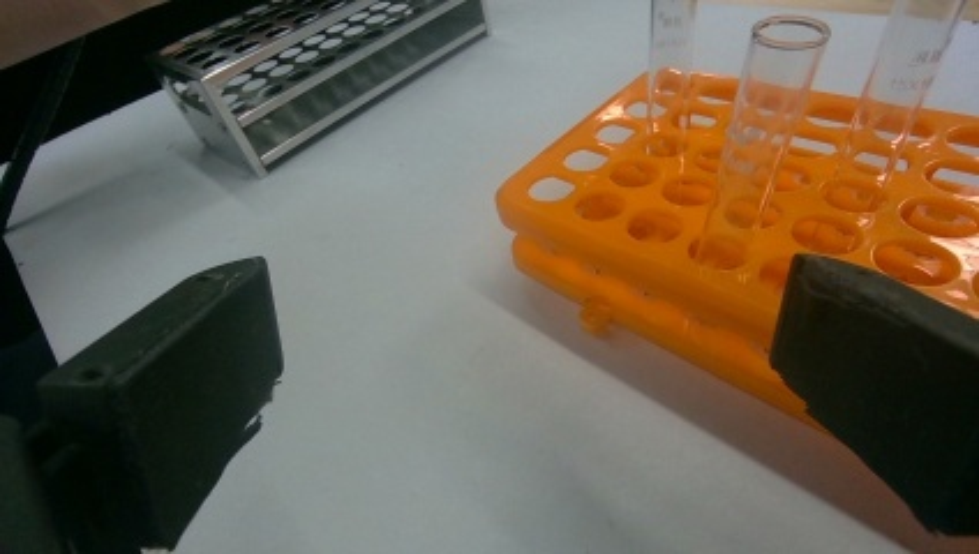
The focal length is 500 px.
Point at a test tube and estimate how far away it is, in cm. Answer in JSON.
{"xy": [790, 38], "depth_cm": 10.6}
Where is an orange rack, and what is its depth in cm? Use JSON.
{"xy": [603, 208], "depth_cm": 18.8}
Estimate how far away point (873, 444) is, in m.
0.07
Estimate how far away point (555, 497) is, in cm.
16.2
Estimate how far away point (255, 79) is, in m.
0.33
